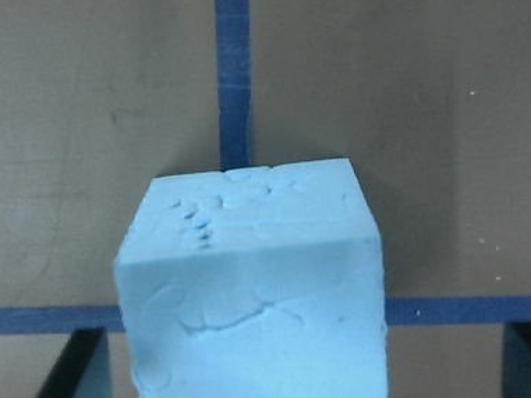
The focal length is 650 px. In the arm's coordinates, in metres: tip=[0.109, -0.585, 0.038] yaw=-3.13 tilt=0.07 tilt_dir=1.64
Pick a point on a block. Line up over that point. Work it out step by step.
Block: at (248, 269)
Spot straight below the gripper: (301, 338)
Offset right in the picture ≈ -0.013 m
Offset up in the picture ≈ 0.024 m
Picture right, in the arm's axes = (cos(yaw), sin(yaw)) = (cos(-3.13), sin(-3.13)) = (-1.000, -0.012)
Picture up, in the arm's axes = (-sin(yaw), cos(yaw)) = (0.012, -1.000)
Move = offset right · picture right + offset up · picture up = -0.013 · (-1.000, -0.012) + 0.024 · (0.012, -1.000) = (0.013, -0.024) m
New position = tip + move = (0.109, -0.585) + (0.013, -0.024) = (0.122, -0.609) m
Length of the move = √(0.013² + (-0.024)²) = 0.027 m
Lined up before moving (within 0.02 m)? 0.027 ≥ 0.02, so no
